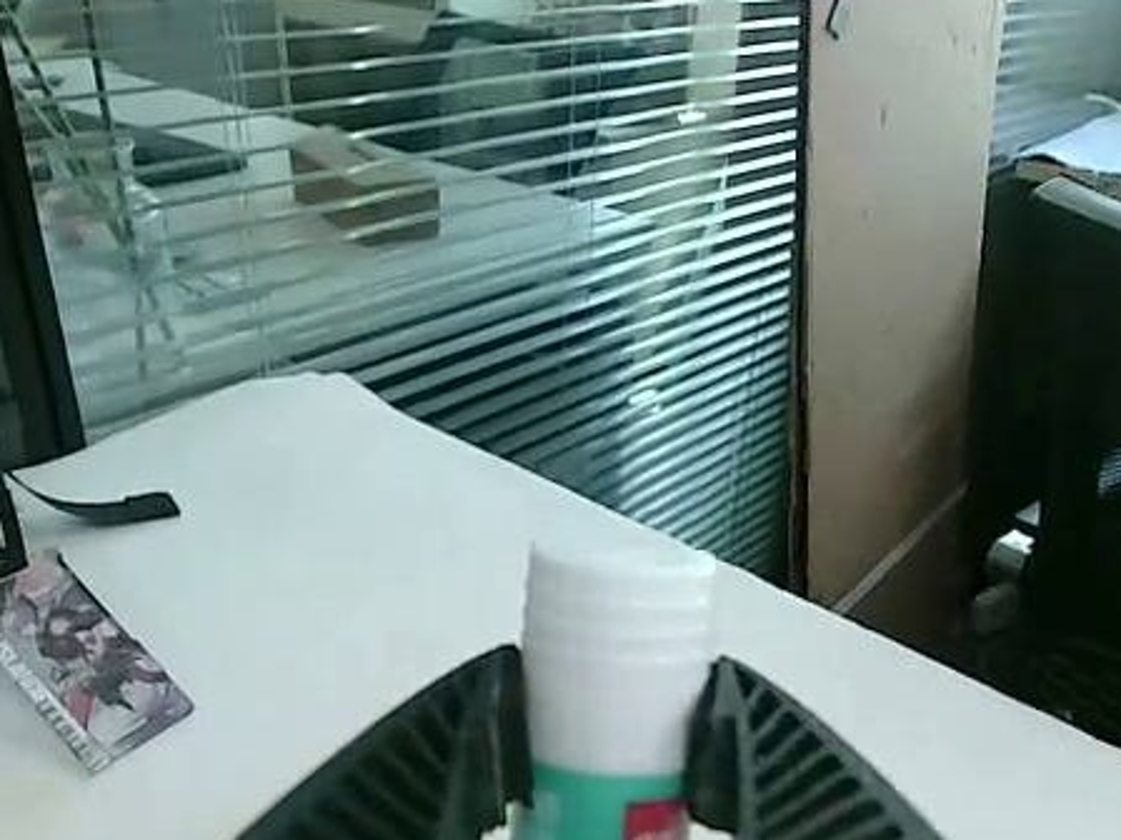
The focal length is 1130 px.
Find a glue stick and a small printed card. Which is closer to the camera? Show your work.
Glue stick: at (619, 633), depth ≈ 13.1 cm
Small printed card: at (78, 666), depth ≈ 48.5 cm
Depths: 13.1 < 48.5
Answer: glue stick
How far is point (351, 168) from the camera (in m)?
0.849
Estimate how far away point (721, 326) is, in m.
1.281
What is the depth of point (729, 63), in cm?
113.5
